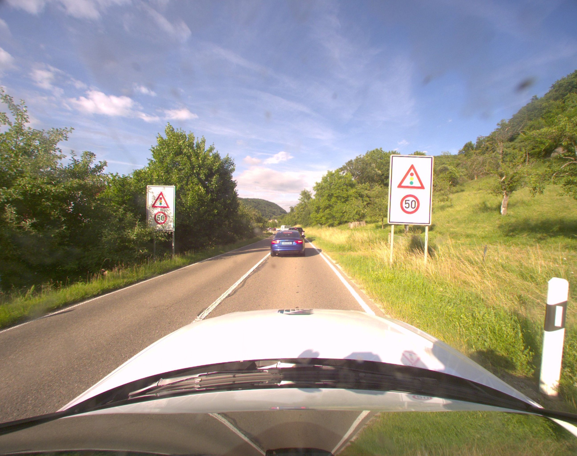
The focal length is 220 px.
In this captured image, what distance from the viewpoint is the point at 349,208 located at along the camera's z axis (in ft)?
116

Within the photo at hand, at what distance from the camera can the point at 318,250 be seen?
14294 millimetres

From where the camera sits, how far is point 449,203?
32.6 m

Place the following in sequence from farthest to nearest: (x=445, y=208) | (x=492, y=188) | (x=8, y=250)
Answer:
(x=445, y=208), (x=492, y=188), (x=8, y=250)

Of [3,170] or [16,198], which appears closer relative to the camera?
[16,198]

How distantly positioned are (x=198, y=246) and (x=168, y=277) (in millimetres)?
7700

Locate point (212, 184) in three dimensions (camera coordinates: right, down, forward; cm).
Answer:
(-575, -296, 1546)

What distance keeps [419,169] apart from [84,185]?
11433 mm

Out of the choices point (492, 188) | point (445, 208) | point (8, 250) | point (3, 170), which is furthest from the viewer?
point (445, 208)

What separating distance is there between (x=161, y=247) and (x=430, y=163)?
13.0m

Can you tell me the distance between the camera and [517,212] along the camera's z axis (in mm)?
17320

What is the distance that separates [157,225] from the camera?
960 centimetres

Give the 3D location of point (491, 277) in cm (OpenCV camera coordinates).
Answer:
(459, 115, 498)

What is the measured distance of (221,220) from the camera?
50.6 feet

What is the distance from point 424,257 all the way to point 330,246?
678cm

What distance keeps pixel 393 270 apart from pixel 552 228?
12.4m

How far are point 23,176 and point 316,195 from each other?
42.2 metres

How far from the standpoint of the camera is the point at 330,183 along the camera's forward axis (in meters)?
43.7

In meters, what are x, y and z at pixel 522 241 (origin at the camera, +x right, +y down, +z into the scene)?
(11.55, 0.72, 10.85)

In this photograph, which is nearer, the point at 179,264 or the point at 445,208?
the point at 179,264

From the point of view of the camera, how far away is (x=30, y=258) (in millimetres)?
7168

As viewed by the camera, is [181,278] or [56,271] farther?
[56,271]

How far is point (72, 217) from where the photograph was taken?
8655 millimetres
